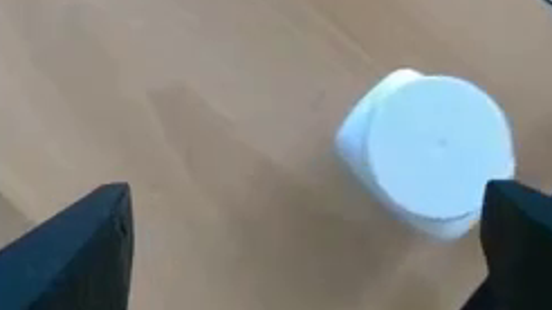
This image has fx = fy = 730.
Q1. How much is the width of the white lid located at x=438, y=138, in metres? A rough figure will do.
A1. 0.04

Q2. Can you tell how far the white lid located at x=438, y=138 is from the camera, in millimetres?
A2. 195

